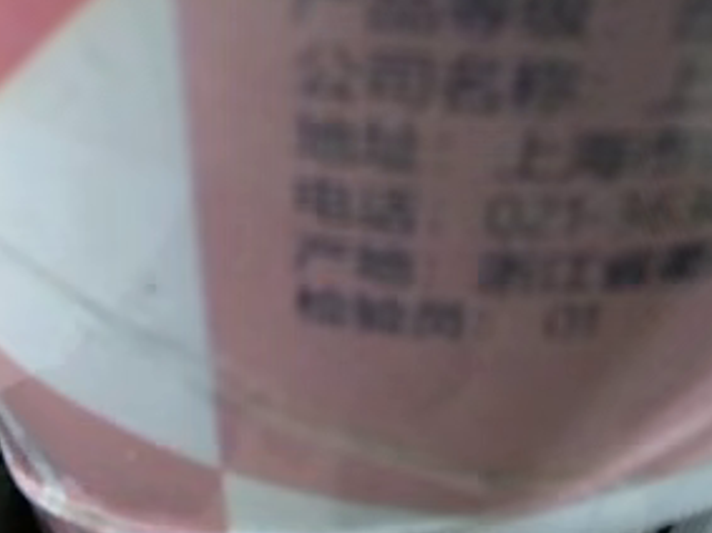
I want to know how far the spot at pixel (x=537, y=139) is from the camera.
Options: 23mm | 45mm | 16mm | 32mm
45mm
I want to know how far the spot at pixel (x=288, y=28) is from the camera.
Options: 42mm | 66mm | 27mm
42mm
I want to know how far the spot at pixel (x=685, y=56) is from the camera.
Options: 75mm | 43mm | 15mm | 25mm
43mm
